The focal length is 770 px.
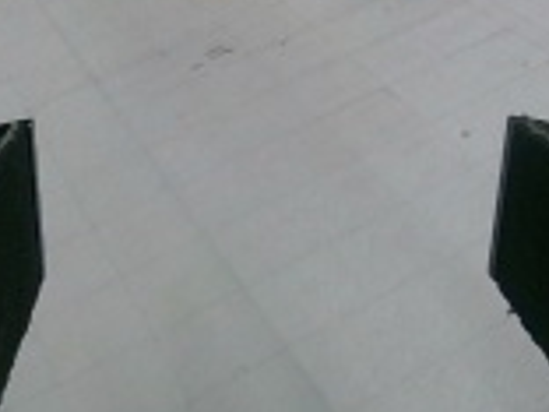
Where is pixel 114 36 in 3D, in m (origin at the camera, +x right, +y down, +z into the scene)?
(-0.056, -0.059, 0.260)

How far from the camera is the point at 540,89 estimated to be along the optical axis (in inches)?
8.84

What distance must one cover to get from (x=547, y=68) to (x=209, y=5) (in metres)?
0.113

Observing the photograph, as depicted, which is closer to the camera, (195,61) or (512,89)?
(512,89)

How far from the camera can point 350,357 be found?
0.172 metres

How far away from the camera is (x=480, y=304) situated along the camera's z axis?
0.586 feet

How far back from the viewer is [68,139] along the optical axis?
22.6 cm

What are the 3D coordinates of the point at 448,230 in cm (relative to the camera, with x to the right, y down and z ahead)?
(4.2, 0.6, 19.3)

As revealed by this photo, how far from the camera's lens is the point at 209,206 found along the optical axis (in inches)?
8.04

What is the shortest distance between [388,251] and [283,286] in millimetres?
27

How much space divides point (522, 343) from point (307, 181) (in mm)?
67

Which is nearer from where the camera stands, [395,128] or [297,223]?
[297,223]

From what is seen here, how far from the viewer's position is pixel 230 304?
0.600 feet

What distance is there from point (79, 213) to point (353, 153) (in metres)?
0.077

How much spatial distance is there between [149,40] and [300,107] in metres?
0.064

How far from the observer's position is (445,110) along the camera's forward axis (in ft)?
0.727

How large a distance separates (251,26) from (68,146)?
0.076 m

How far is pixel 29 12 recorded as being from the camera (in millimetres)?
276

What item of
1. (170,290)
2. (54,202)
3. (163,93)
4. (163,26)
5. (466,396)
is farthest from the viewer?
(163,26)

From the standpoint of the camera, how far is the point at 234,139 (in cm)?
22.0

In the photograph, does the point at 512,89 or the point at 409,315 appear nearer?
the point at 409,315

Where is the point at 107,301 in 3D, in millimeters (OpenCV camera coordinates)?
(-41, 23, 185)

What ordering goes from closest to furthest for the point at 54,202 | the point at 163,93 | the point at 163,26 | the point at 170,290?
the point at 170,290
the point at 54,202
the point at 163,93
the point at 163,26
